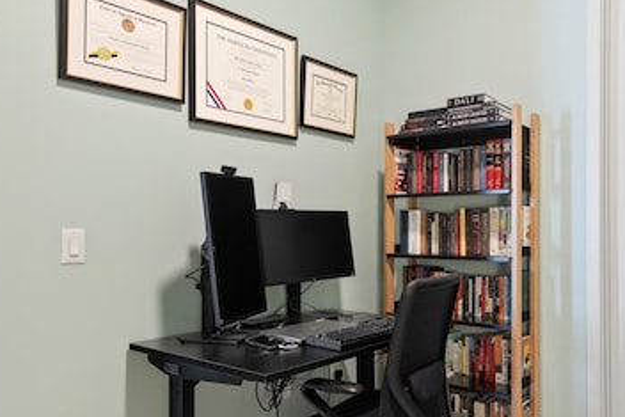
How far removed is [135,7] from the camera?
6.79 feet

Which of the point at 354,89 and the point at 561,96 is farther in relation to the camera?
the point at 354,89

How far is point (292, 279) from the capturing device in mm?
2331

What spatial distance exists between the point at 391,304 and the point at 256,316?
2.71ft

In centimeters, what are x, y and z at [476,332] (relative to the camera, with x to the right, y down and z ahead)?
(87, 65, 267)

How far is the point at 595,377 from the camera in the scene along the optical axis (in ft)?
7.34

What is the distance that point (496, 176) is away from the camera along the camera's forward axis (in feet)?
7.93

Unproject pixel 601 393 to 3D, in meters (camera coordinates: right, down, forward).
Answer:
(1.32, 0.85, 2.23)

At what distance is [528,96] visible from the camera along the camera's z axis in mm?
2548

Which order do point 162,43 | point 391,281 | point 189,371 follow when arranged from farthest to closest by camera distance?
point 391,281
point 162,43
point 189,371

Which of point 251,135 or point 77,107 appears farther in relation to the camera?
point 251,135

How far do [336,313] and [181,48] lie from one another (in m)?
1.31

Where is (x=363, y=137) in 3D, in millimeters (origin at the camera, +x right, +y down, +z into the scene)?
(299, -396, 3001)

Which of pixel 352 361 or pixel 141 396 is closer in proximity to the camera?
pixel 141 396

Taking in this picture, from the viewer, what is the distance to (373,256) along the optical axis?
9.87 ft

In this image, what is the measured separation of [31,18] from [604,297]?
2.44 meters

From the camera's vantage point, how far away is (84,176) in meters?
1.95

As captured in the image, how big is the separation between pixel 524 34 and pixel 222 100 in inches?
59.1

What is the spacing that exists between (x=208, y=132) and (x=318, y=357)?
1063 mm

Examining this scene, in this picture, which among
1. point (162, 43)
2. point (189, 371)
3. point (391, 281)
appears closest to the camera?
point (189, 371)

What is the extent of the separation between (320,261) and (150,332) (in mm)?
780

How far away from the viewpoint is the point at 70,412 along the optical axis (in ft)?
6.17

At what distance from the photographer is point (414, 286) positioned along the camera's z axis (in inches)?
62.2
